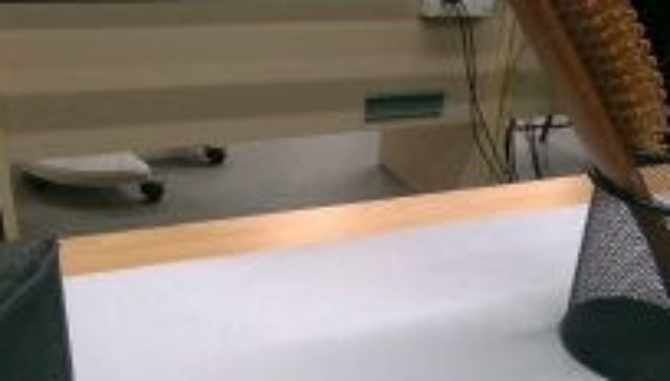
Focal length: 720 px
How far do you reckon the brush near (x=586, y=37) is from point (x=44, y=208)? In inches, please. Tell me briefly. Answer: About 73.7 inches.
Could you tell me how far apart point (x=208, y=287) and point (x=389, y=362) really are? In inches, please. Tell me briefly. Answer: Around 4.8 inches, point to point.
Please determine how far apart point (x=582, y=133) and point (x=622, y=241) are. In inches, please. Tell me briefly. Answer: Estimated: 2.3 inches.
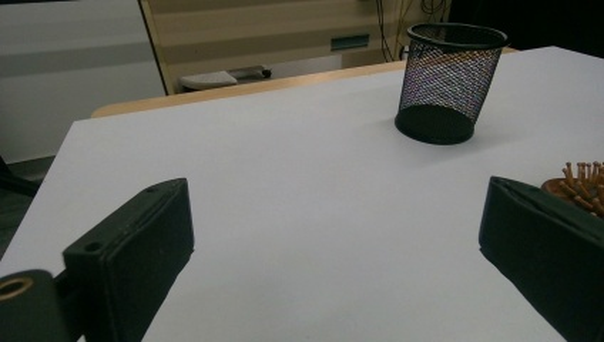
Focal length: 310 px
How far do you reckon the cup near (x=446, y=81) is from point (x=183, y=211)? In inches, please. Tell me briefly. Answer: About 10.7 inches.
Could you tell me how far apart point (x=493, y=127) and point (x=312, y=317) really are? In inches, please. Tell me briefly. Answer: Around 11.7 inches, point to point.
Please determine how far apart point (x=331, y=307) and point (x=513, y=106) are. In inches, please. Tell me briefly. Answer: Estimated: 14.2 inches.
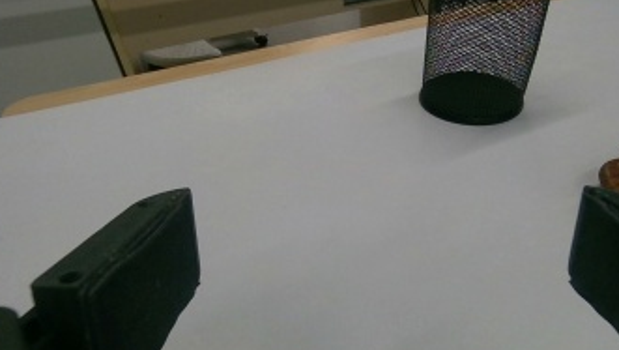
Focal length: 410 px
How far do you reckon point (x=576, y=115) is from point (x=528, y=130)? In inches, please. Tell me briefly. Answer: About 1.9 inches.
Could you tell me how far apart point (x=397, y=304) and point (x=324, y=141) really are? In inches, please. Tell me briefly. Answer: Around 5.8 inches, point to point.
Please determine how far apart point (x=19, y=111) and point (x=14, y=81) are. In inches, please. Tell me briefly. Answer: Estimated: 39.9 inches.
